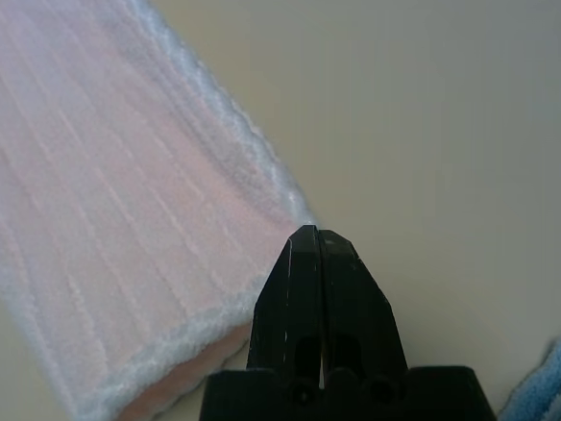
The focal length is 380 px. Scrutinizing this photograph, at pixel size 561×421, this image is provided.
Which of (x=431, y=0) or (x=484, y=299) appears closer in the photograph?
(x=484, y=299)

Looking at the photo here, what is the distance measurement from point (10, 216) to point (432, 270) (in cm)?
17.9

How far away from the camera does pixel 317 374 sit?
7.8 centimetres

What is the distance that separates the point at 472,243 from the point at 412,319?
1.96 inches

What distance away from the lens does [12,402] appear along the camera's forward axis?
0.123m

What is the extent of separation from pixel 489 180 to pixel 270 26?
144mm

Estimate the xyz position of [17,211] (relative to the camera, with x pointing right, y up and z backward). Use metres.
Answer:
(-0.105, -0.001, -0.147)

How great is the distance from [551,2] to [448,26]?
9.6cm

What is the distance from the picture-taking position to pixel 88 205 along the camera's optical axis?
15.3cm

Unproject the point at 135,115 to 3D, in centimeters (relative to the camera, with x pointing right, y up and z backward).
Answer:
(-6.7, 4.4, -17.3)

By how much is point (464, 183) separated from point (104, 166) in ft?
0.564

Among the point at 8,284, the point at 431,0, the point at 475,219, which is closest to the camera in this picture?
the point at 8,284

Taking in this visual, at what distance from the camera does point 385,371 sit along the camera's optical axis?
7.0cm

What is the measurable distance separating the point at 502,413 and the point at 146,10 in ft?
0.800

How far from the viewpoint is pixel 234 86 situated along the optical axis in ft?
0.619

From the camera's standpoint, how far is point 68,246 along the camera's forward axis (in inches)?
5.70

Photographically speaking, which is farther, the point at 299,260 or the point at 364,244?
the point at 364,244

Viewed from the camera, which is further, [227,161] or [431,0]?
[431,0]

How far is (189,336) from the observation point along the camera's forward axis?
0.440 ft

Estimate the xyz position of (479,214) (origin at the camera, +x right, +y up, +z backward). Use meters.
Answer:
(0.098, -0.002, -0.185)

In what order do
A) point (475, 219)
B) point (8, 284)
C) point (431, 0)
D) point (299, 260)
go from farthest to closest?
point (431, 0)
point (475, 219)
point (8, 284)
point (299, 260)

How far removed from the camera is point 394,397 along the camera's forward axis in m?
0.063

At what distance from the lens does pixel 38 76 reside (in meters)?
0.170
